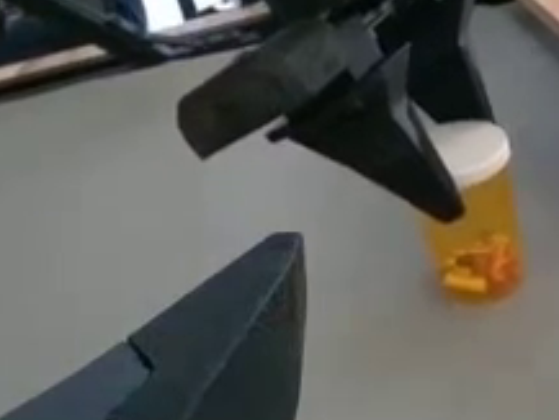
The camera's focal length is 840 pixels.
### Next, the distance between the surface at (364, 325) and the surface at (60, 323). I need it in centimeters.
Approximately 16.1 centimeters.

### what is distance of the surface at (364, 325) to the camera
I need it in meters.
Maybe 0.361 meters.

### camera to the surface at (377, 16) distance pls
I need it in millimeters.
The camera is 302 millimeters from the surface at (377, 16).

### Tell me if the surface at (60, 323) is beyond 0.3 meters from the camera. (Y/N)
Y

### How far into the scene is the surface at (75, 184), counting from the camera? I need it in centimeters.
57.7 centimeters.

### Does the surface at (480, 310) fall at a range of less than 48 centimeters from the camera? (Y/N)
Y

